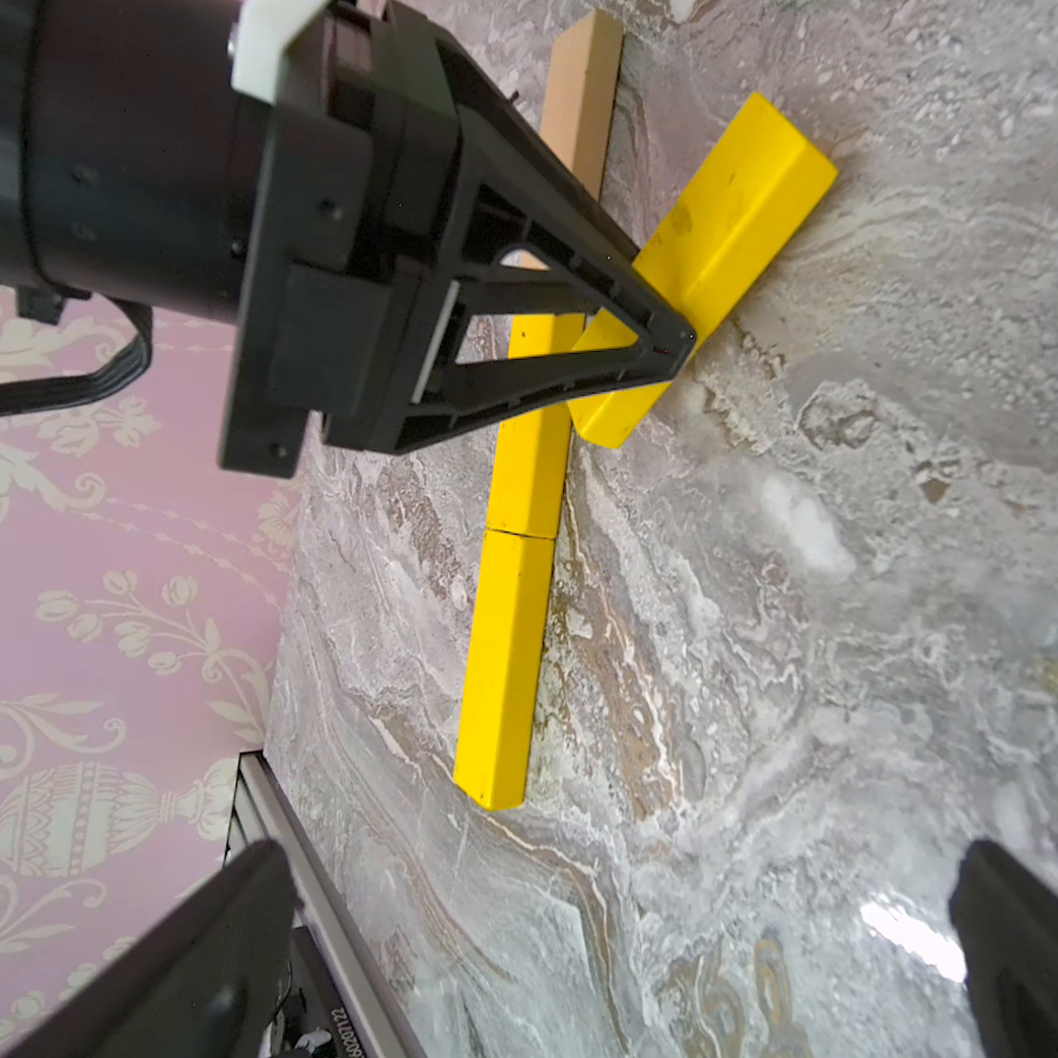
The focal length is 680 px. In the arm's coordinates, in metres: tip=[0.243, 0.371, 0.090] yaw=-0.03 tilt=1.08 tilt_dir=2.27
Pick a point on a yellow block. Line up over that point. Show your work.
Yellow block: pixel (509, 654)
Spot straight below the gripper: (909, 820)
Error right in the image ≈ -0.137 m
Error up in the image ≈ 0.034 m
Image right, in the arm's axes = (cos(yaw), sin(yaw)) = (cos(-0.03), sin(-0.03)) = (1.000, -0.030)
Image up, in the arm's axes = (-sin(yaw), cos(yaw)) = (0.030, 1.000)
Move = error right × image right + error up × image up = -0.137 × (1.000, -0.030) + 0.034 × (0.030, 1.000) = (-0.136, 0.038) m
Target = tip + move = (0.243, 0.371) + (-0.136, 0.038) = (0.107, 0.409) m
Distance to move = √((-0.136)² + 0.038²) = 0.141 m
Lined up before moving (within 0.02 m)? 0.141 ≥ 0.02, so no
